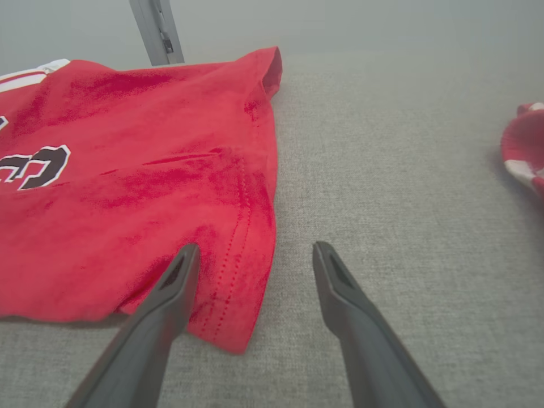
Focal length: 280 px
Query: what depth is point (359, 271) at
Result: 12.6 centimeters.
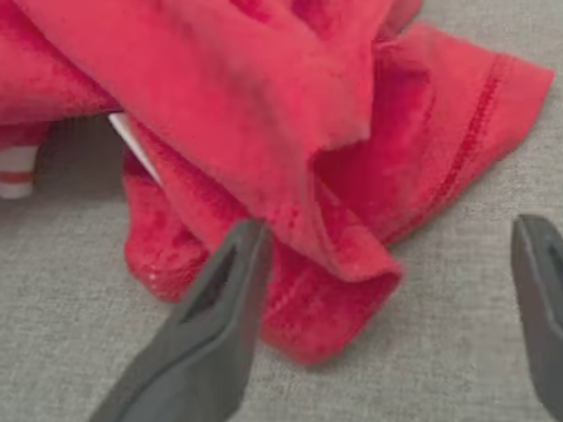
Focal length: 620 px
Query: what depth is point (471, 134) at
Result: 15.3 centimeters.
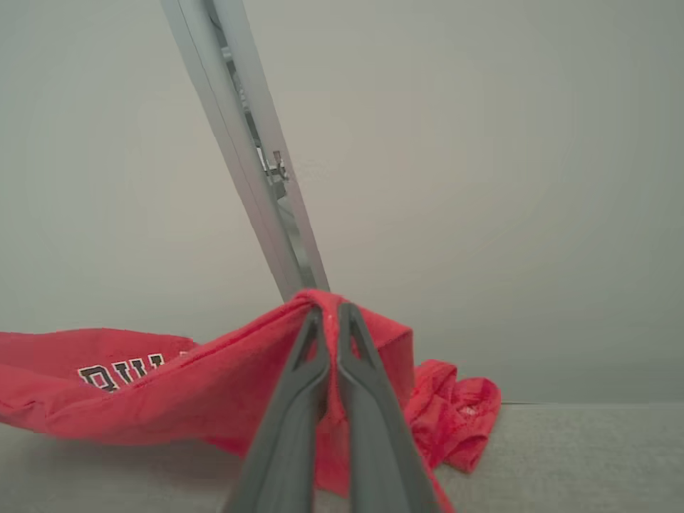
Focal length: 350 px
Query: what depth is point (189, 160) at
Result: 44.6 centimeters.
